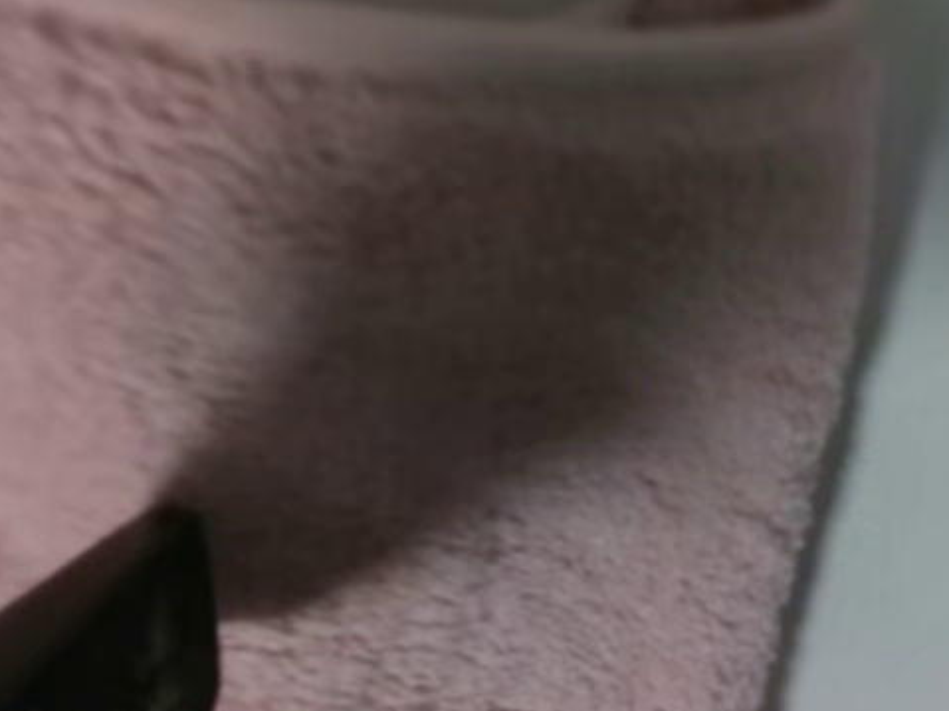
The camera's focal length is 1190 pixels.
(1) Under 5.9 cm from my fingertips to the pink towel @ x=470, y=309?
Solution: yes
